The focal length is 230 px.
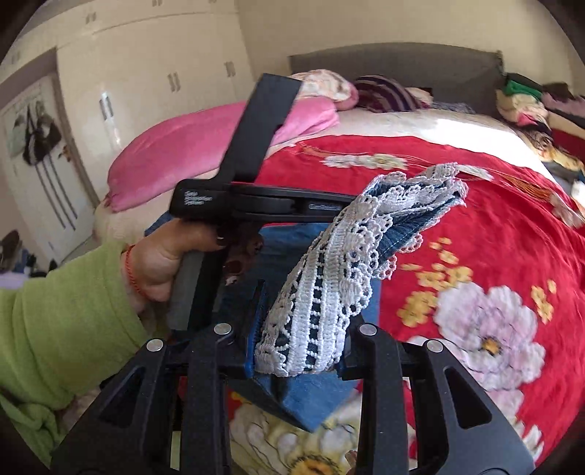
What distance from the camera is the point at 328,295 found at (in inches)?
3.11

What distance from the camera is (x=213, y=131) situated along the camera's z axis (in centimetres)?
73.0

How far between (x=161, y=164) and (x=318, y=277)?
0.775m

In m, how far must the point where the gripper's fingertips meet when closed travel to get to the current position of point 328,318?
0.056

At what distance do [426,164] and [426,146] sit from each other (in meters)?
0.171

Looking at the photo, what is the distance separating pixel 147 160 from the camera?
661 millimetres

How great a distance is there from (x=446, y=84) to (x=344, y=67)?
3.242ft

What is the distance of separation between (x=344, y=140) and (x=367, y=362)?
701 mm

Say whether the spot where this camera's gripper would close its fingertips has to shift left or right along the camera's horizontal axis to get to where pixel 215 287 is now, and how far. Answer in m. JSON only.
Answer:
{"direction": "left", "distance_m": 0.061}

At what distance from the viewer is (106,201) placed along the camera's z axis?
75.1 cm

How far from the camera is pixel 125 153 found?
722 millimetres

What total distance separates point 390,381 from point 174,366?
0.071 meters

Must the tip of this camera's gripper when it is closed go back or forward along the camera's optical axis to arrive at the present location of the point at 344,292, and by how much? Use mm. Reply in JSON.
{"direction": "back", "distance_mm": 49}

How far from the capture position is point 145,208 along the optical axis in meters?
0.587

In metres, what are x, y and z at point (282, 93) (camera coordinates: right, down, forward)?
(-0.006, -0.093, 0.129)

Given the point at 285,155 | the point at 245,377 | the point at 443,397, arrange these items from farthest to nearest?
the point at 285,155, the point at 245,377, the point at 443,397

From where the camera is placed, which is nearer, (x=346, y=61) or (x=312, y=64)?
(x=346, y=61)

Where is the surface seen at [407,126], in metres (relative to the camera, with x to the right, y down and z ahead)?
(0.522, -0.483, 0.838)

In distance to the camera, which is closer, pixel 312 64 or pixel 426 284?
pixel 426 284

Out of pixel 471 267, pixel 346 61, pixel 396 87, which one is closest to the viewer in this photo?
pixel 471 267

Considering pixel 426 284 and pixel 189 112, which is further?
pixel 189 112

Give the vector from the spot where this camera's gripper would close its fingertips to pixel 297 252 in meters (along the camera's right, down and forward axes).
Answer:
(0.005, -0.015, 0.131)

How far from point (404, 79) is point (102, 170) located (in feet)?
9.378

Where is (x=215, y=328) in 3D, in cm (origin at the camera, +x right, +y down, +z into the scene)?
(-2.9, 3.6, 7.7)

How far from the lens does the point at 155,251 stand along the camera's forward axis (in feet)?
0.492

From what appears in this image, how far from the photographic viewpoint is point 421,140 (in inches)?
22.42

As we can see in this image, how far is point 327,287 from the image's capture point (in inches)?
3.18
